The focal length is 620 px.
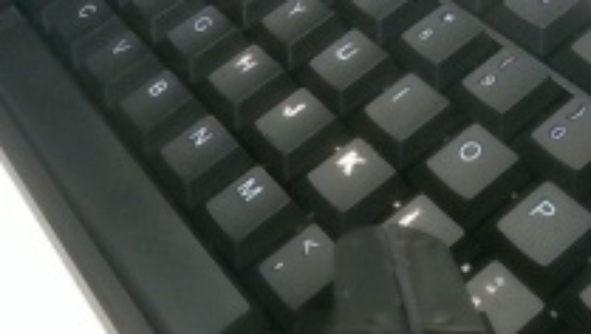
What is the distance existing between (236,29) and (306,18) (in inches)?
0.68

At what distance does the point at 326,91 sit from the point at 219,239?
0.040 meters

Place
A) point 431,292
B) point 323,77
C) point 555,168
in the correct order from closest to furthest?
point 431,292 < point 555,168 < point 323,77

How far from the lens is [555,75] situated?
128 mm

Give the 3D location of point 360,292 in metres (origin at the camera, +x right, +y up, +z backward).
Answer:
(0.009, -0.017, -0.080)

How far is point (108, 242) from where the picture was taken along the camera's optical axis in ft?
0.424

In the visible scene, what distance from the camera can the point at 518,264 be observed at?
0.353ft

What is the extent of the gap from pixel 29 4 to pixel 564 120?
143 millimetres

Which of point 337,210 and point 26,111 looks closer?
point 337,210

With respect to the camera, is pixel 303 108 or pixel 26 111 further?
pixel 26 111

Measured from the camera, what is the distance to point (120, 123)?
14.9cm

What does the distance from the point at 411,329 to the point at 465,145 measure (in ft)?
0.188

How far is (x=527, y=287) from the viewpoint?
10.3 cm

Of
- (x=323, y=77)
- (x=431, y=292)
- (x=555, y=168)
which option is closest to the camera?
(x=431, y=292)

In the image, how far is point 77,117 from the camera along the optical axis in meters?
0.150

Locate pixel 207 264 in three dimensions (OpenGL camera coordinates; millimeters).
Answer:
(-17, -19, -120)

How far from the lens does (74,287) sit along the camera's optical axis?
145mm

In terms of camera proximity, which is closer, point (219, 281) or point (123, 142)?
point (219, 281)

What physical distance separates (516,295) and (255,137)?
0.064 meters

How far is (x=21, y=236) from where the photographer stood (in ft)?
0.513

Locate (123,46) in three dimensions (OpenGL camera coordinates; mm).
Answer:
(-42, 29, -158)

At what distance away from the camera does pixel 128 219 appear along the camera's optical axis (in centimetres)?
13.1

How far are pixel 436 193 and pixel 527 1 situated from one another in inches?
2.01
